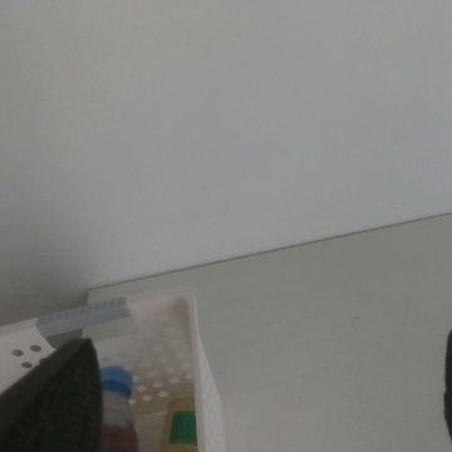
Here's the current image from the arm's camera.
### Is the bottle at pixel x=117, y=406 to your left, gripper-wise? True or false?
True.

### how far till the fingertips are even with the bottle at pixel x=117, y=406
277 millimeters more.

